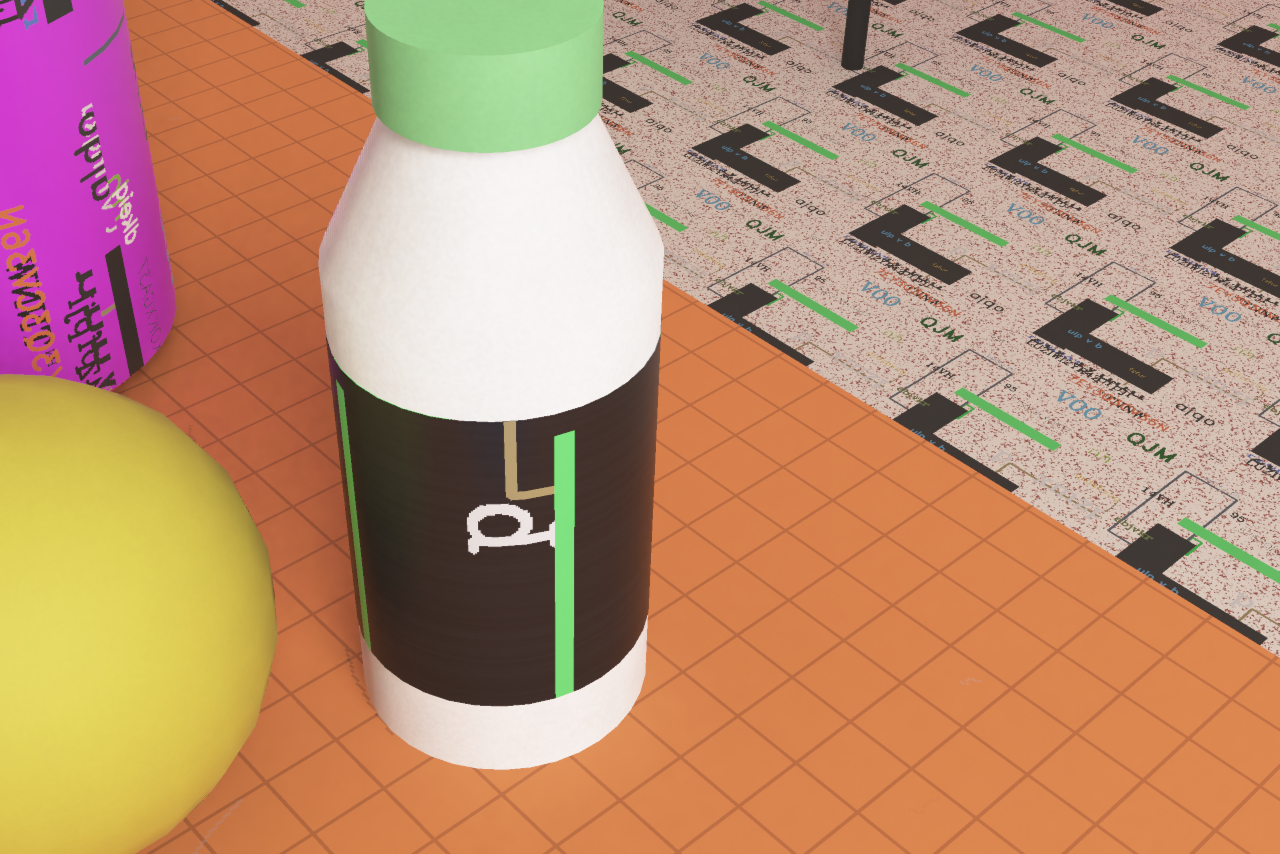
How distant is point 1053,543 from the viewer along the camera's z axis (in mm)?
306

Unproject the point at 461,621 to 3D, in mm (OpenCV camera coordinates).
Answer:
(-26, 29, 240)

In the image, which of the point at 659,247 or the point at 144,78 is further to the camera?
the point at 144,78

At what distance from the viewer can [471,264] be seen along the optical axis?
0.206m

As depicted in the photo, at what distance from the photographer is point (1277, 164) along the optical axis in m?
1.872

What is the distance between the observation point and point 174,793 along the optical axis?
22.0 cm

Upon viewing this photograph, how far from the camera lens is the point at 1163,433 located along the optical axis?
4.835ft

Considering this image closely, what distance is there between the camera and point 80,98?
29.2 centimetres

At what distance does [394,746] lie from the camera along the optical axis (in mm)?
263

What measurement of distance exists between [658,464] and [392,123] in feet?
0.426

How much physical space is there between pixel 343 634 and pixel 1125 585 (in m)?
0.141

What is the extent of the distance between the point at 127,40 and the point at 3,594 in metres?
0.144

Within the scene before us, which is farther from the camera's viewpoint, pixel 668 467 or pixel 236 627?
pixel 668 467

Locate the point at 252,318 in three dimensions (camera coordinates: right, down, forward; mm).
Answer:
(-85, -24, 356)

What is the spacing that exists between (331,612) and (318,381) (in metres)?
0.068

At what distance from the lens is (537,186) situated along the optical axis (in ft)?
0.674

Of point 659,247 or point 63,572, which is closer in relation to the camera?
point 63,572
